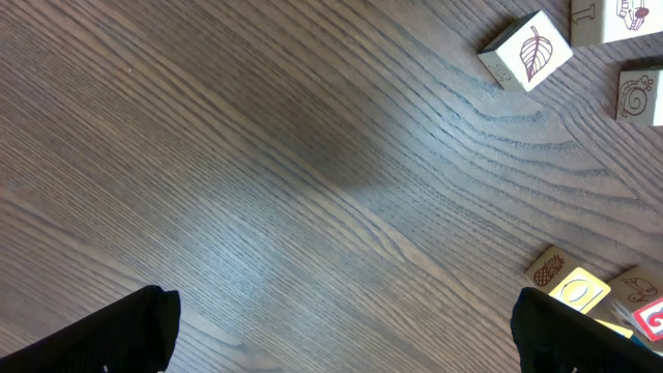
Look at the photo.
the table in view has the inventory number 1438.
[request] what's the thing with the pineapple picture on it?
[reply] a small wooden block
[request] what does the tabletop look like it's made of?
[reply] wood, or something with a wood grain
[request] Which has the larger distance to the camera, the point at (345, 341) or the point at (118, 141)?
[reply] the point at (345, 341)
[request] Tell me the distance from the viewpoint to the leaf cube seen at (528, 52).
[reply] 7.0 inches
[request] In terms of depth, which comes first from the camera: the point at (82, 44) or the point at (181, 340)?
[reply] the point at (82, 44)
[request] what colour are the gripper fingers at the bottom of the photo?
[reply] the gripper fingers are black.
[request] How far into the scene is the point at (212, 121), counting from the camera?
[reply] 9.0 inches
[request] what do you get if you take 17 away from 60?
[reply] 43
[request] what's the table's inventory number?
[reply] 1438
